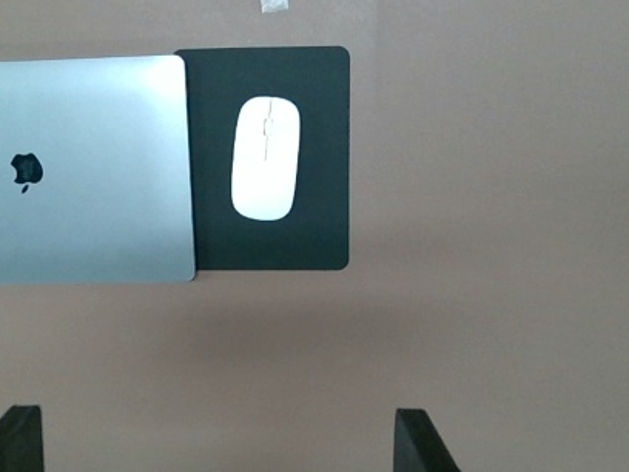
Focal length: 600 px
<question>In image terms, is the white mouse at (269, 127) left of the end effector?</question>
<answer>No</answer>
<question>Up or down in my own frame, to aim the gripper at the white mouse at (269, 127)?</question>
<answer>up</answer>
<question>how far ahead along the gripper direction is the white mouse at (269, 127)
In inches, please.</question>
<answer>15.2</answer>
